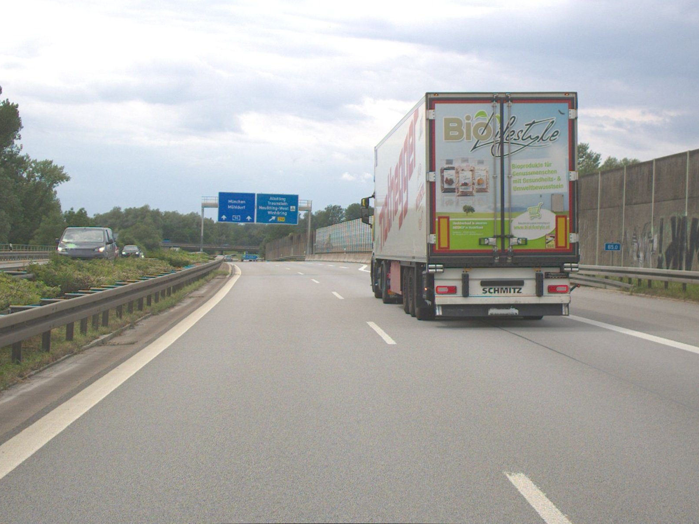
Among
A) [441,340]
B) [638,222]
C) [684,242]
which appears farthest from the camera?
[638,222]

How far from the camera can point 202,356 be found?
19317 mm

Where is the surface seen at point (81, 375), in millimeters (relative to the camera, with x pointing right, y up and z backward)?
(-3022, -1276, -16830)

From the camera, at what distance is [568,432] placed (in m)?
11.7

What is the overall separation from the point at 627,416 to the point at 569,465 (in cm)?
302

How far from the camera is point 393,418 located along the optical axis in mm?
12648

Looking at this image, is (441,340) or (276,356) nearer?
(276,356)

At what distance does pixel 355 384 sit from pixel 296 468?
565 centimetres

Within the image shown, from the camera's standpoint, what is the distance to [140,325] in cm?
2617

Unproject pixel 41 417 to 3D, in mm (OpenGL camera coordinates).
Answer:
(-2656, -1330, -12868)

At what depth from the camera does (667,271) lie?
135ft

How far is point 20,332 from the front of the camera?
14.4 metres

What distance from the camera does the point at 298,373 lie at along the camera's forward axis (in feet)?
55.7

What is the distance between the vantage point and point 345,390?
15.1 meters

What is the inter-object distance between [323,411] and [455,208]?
14.1 metres

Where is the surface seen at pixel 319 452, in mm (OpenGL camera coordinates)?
(-215, -1349, -10690)

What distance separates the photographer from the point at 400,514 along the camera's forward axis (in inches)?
328

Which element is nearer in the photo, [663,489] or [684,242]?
[663,489]

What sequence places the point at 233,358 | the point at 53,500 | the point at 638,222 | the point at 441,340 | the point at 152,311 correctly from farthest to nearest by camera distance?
the point at 638,222 → the point at 152,311 → the point at 441,340 → the point at 233,358 → the point at 53,500

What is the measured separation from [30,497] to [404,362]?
9980mm

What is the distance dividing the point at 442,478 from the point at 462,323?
17.3 metres

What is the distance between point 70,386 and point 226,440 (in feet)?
15.6

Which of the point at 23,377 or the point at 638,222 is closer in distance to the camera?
the point at 23,377
